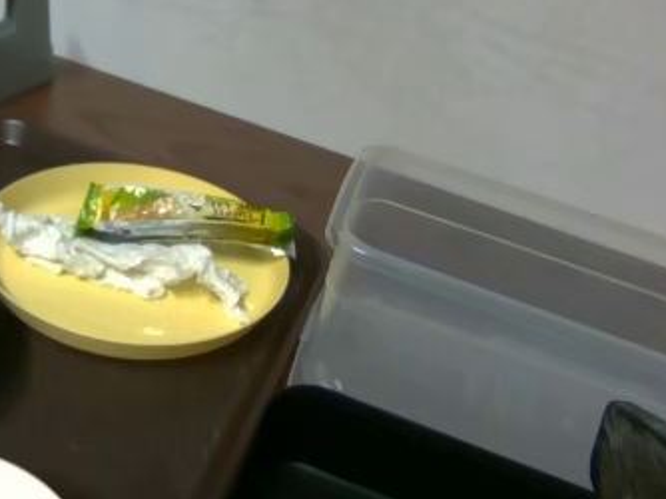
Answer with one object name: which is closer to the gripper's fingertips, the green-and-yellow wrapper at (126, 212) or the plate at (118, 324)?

plate

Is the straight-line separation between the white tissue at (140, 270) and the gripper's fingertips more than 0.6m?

no

